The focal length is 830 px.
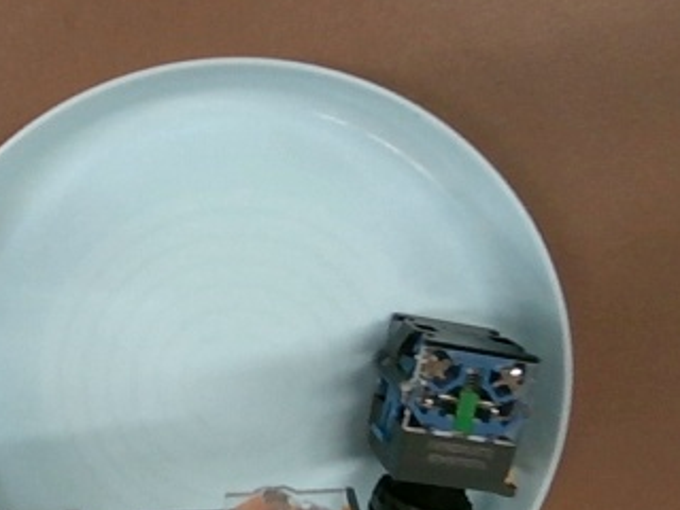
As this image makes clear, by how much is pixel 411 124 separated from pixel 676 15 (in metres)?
0.085

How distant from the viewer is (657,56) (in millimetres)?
243

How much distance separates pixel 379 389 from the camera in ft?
0.799

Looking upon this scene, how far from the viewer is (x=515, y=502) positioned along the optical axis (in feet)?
0.804

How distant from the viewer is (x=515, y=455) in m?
0.246

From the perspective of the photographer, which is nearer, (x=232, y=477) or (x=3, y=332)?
(x=3, y=332)

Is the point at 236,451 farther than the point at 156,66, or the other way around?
the point at 236,451

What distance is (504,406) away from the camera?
226mm

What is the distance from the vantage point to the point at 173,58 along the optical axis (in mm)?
218

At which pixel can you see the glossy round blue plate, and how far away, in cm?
[166,298], 23.0 cm

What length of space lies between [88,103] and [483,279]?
0.395ft

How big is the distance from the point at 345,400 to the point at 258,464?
0.032 m

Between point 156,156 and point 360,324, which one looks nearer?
point 156,156

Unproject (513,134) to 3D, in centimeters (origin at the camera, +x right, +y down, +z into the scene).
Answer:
(4.8, -3.4, 24.0)

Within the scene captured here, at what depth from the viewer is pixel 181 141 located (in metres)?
0.220

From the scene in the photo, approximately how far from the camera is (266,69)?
0.672 ft

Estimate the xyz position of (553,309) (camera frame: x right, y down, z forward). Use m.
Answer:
(0.057, 0.015, 0.234)

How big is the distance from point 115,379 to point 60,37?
9.7cm
